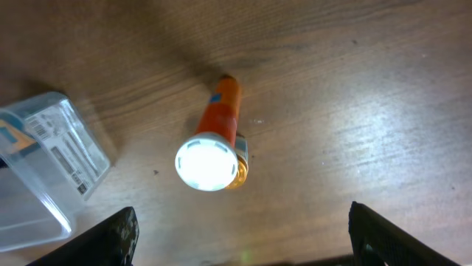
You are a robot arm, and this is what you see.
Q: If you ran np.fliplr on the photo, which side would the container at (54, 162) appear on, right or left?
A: Right
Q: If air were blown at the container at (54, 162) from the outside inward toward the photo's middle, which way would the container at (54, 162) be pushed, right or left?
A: Right
